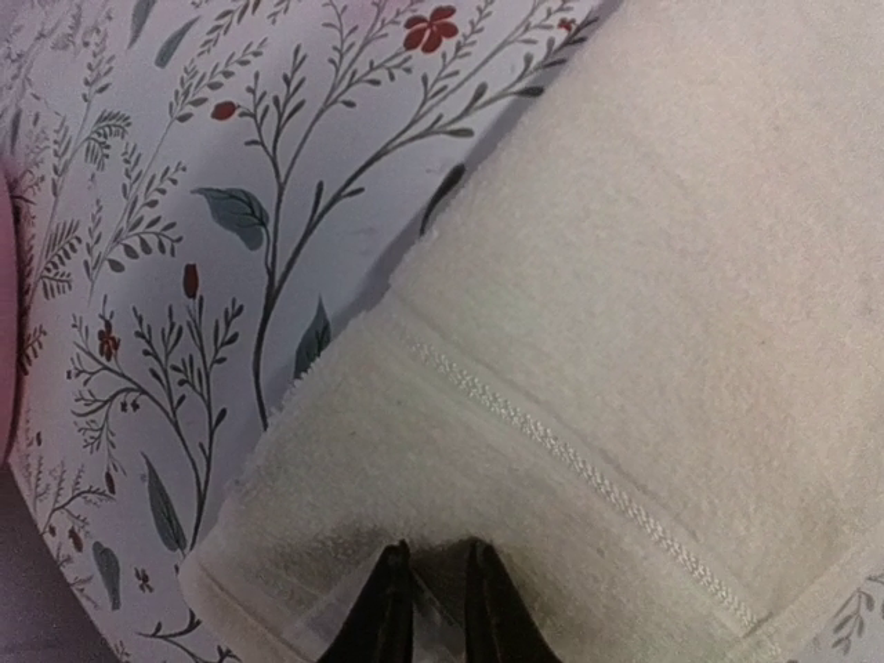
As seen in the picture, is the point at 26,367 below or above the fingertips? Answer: Above.
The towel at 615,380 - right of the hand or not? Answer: Yes.
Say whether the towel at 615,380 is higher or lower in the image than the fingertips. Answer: Higher.
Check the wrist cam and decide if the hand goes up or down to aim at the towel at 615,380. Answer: Up.
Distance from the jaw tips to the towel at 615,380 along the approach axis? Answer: 0.8 centimeters.
